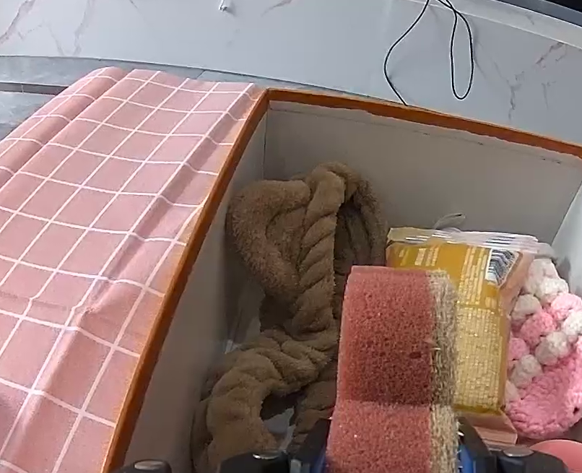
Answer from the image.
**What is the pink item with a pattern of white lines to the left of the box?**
It is a checked cloth.

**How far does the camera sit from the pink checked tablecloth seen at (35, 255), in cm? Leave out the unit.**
36.6

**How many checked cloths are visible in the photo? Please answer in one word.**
One

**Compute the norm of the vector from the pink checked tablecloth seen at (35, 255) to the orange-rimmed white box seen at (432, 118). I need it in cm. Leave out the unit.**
28.9

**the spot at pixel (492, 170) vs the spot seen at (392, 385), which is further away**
spot at pixel (492, 170)

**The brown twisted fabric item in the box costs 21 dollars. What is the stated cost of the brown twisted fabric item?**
The stated cost is 21 dollars.

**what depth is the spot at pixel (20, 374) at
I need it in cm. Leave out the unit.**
29.0

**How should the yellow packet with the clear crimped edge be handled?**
It should be gripped gently so that its thin wrapping is not torn or its contents crushed.

